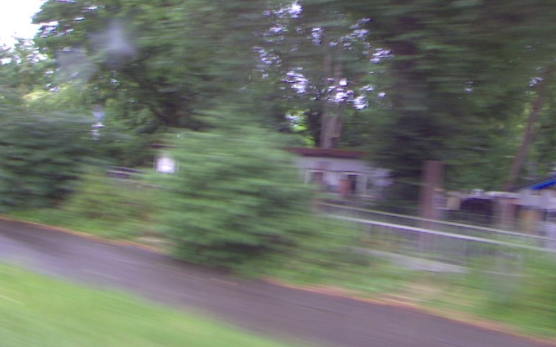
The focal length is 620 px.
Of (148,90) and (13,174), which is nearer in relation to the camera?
(13,174)

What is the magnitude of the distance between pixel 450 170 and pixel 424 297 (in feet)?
32.8

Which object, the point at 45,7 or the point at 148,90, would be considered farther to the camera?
the point at 45,7

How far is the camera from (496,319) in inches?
261

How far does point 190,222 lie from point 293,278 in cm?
146

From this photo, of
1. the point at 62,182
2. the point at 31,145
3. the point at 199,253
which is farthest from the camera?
the point at 62,182

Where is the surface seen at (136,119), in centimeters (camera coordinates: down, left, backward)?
(-276, 758, -3413)

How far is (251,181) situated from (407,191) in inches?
355

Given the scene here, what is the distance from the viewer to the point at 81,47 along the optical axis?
23.4m

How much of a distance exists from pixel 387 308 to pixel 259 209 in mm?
2175

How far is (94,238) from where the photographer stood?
958cm

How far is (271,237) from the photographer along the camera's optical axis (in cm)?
842

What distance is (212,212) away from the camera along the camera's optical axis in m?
8.21

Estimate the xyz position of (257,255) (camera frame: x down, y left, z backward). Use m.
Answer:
(1.08, 0.27, -8.56)

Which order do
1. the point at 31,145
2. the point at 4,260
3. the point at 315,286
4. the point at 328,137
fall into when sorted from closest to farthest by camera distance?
the point at 4,260 < the point at 315,286 < the point at 31,145 < the point at 328,137

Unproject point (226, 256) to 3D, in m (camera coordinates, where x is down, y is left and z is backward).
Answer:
(1.04, 0.66, -8.12)

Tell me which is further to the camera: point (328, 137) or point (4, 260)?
point (328, 137)

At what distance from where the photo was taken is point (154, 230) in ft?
27.2

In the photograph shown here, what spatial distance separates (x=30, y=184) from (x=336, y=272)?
5896 mm

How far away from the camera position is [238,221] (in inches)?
323

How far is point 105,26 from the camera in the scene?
77.6 feet

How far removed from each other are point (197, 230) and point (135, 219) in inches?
108

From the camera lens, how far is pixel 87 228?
994 cm
